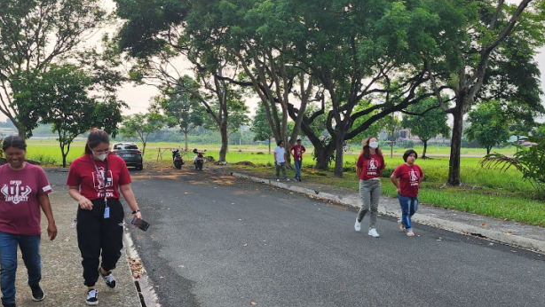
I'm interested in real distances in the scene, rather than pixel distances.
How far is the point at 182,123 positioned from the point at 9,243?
47966mm

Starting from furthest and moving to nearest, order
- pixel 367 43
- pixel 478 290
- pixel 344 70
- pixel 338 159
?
pixel 338 159, pixel 344 70, pixel 367 43, pixel 478 290

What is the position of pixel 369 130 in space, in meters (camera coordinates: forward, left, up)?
(49.77, -11.48, 2.65)

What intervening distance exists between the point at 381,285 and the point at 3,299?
11.9 ft

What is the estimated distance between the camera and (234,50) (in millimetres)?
18581

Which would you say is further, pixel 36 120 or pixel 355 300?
pixel 36 120

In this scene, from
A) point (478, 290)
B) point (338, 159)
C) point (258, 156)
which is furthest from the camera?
point (258, 156)

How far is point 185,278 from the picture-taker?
492 cm

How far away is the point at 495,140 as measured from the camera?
46779mm

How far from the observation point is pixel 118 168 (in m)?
4.18

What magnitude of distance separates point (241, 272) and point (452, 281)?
244 cm

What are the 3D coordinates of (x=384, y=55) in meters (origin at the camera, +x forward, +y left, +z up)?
(14.82, -3.93, 3.42)

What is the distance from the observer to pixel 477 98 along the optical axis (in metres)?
19.8

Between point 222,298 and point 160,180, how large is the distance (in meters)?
14.1

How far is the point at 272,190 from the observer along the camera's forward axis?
14668mm

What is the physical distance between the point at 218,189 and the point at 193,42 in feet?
23.8

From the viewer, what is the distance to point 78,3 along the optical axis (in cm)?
2411

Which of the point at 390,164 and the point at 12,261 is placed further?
the point at 390,164

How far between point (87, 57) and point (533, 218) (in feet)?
81.9

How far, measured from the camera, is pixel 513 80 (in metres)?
18.9

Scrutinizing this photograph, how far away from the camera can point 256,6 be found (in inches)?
601

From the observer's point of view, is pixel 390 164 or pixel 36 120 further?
pixel 390 164

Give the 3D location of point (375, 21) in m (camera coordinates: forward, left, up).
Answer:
(12.84, -3.10, 3.96)
